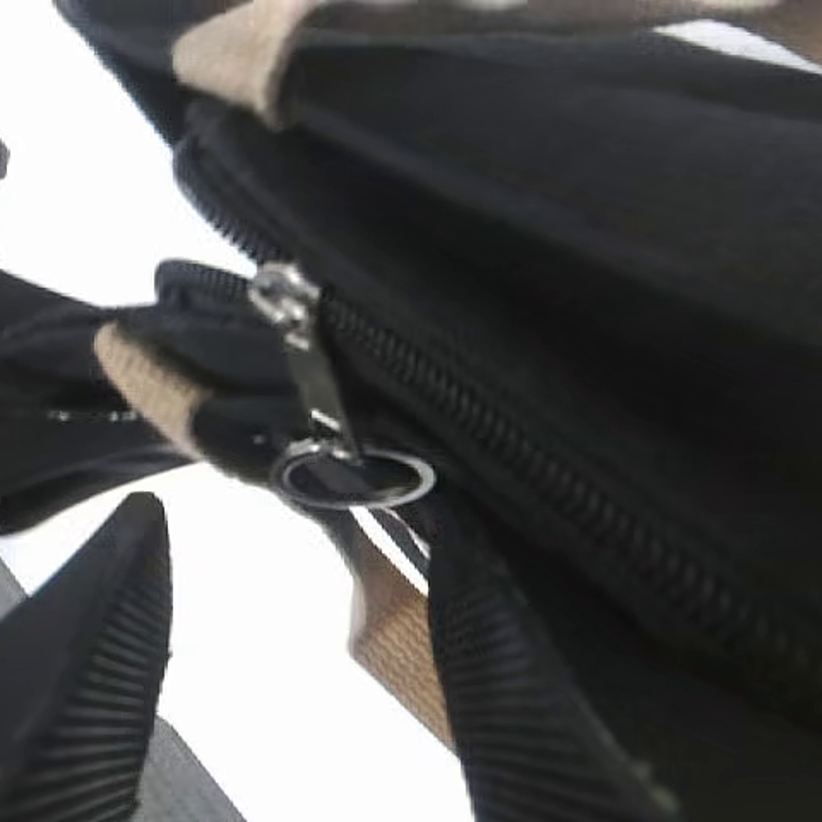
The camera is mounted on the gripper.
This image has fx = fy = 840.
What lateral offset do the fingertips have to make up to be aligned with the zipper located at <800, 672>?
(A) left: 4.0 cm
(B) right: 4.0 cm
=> (B)
